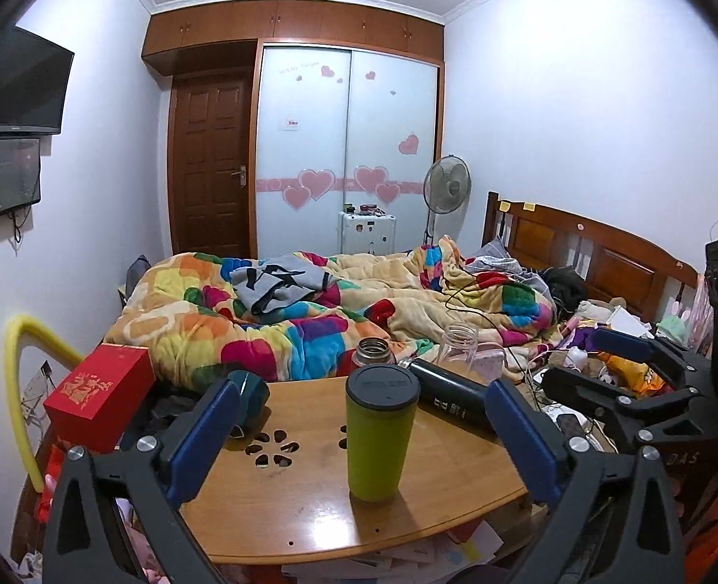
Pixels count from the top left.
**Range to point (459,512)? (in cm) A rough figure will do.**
around 28 centimetres

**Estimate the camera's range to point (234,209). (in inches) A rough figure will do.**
around 103 inches

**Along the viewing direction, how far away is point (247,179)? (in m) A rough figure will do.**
around 2.03 metres

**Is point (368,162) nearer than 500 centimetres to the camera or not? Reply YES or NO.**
YES

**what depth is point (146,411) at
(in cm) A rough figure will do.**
around 54 centimetres

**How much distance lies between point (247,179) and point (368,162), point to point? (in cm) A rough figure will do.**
around 96 centimetres

